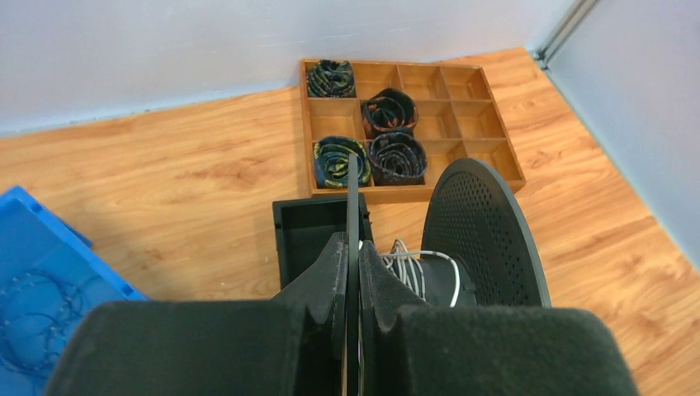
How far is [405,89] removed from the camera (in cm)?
67.8

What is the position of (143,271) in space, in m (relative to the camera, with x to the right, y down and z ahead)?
(-0.277, 0.091, 0.459)

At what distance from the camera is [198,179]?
53.0cm

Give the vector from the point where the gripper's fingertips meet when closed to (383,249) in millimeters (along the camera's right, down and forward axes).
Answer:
(41, 53, 381)

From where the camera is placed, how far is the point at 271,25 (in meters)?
0.535

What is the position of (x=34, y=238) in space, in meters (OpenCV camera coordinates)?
(-0.373, 0.042, 0.407)

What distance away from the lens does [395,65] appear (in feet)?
2.114

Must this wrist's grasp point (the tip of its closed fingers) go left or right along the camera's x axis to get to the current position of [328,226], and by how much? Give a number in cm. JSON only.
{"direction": "left", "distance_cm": 4.0}

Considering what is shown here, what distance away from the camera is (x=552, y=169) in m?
0.661

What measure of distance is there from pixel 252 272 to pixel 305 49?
0.374m

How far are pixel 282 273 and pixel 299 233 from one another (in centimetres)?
11.2

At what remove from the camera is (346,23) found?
1.903 ft

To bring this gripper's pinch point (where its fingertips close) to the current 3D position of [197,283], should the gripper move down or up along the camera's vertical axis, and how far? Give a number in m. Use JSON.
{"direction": "down", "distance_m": 0.089}

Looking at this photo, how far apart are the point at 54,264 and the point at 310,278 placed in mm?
502

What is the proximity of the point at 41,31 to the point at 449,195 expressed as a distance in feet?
1.732

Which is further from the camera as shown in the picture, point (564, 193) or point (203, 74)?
point (564, 193)

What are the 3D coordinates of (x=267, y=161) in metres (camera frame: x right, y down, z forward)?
(-0.140, -0.064, 0.565)

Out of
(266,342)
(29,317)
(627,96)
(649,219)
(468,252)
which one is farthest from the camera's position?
(627,96)

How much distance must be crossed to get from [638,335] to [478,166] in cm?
56.2

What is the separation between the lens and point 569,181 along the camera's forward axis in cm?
65.4

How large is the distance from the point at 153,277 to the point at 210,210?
11.4 cm

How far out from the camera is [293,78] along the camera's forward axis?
2.093 ft

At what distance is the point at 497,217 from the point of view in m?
0.162

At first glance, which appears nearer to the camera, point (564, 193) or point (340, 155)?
point (340, 155)

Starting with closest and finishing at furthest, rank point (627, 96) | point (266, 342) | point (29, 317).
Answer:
1. point (266, 342)
2. point (29, 317)
3. point (627, 96)

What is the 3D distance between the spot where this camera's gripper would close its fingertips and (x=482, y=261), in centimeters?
6.6
